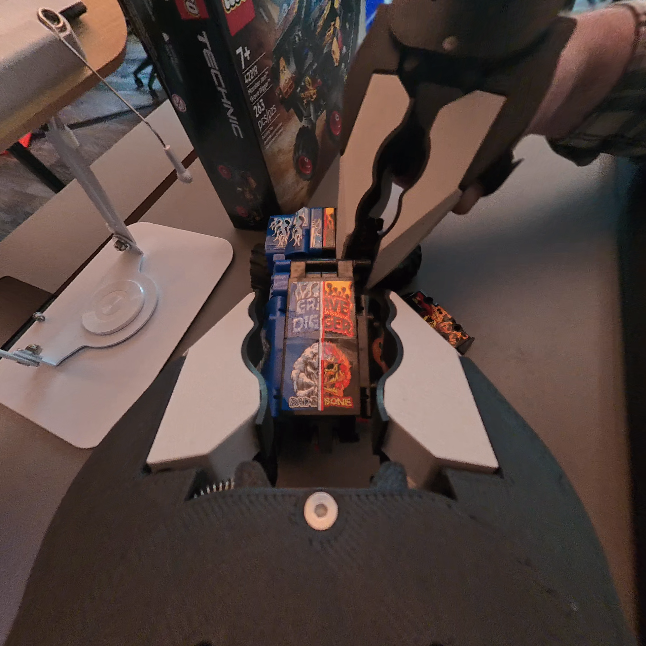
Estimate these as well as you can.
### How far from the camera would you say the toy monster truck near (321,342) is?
I'd estimate 116 mm.

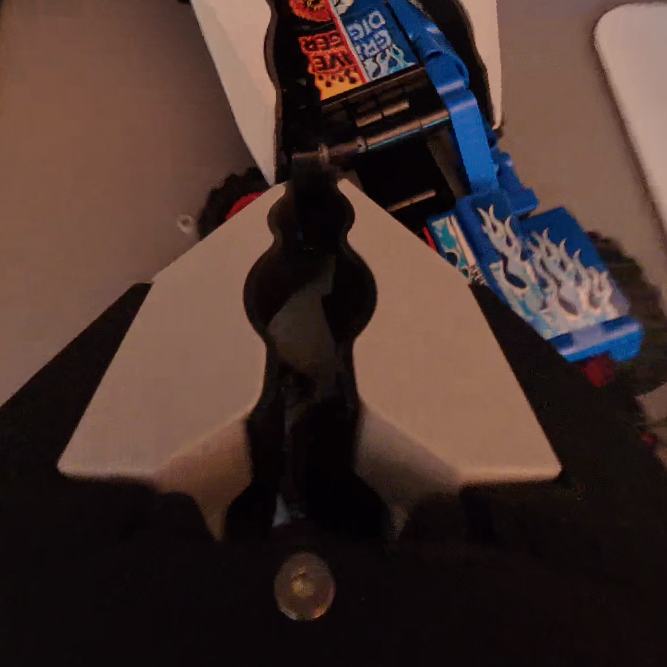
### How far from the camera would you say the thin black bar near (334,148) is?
I'd estimate 134 mm.

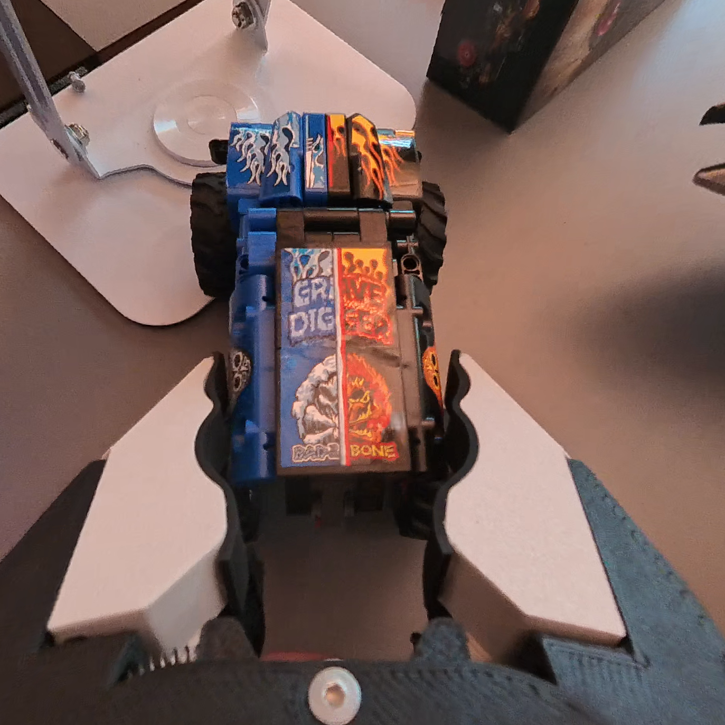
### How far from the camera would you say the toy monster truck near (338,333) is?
I'd estimate 123 mm.

